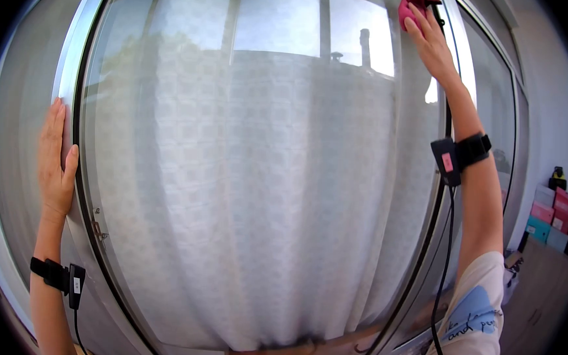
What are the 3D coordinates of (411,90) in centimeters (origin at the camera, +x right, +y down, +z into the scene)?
(35.1, -24.0, 43.5)

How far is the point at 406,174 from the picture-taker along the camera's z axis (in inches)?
20.06

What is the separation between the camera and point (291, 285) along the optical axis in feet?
1.652

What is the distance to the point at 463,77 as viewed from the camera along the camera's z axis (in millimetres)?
232

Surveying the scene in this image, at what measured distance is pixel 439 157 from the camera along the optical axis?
21.7cm

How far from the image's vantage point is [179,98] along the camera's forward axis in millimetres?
308

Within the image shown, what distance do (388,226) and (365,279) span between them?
189mm

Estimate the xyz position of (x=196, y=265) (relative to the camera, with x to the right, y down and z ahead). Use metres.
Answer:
(-0.193, 0.193, 0.382)

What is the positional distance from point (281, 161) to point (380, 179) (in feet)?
0.704

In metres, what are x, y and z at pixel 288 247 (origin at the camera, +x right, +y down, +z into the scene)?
(0.011, 0.159, 0.439)

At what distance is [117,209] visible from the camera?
343mm

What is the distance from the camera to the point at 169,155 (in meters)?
0.323

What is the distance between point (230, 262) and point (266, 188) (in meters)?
0.227

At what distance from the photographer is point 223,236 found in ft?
1.477

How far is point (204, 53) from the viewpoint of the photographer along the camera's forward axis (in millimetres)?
319
